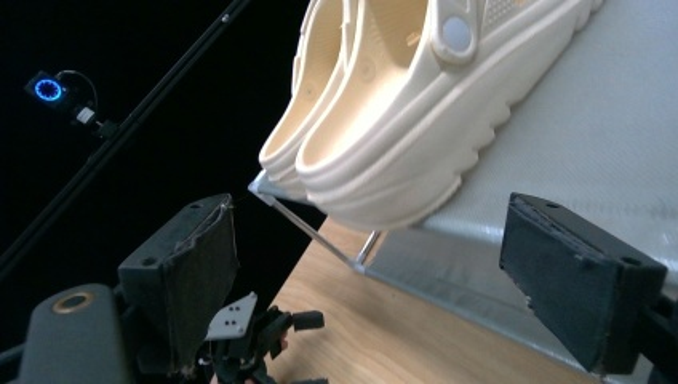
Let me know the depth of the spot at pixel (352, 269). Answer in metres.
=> 0.508
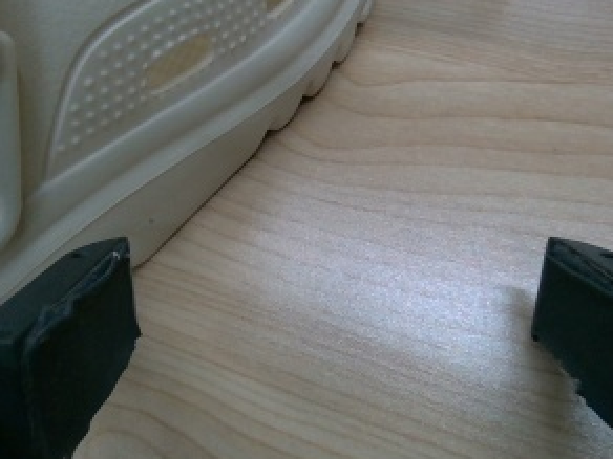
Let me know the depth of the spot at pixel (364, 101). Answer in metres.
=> 0.136
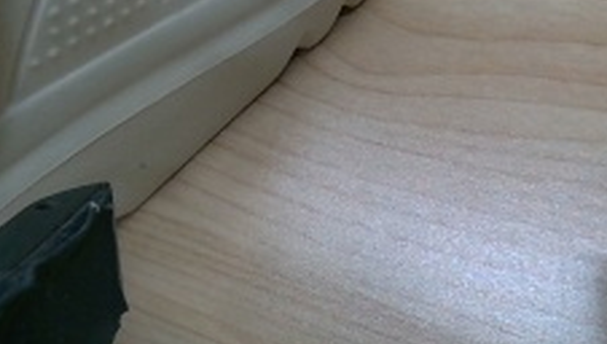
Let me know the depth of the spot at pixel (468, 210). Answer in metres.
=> 0.113
